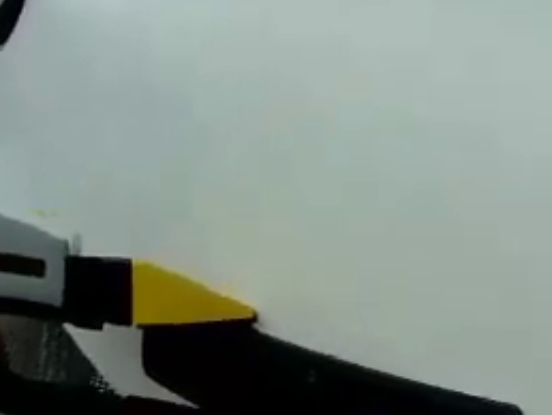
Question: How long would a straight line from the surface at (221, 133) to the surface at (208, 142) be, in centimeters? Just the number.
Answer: 0.8

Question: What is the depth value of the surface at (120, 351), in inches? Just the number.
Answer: 8.2

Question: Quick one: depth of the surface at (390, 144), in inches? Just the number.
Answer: 5.8

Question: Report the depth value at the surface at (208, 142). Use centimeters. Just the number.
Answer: 19.7

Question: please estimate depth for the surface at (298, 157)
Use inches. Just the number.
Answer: 6.6

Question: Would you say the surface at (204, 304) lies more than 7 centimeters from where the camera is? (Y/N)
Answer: Y

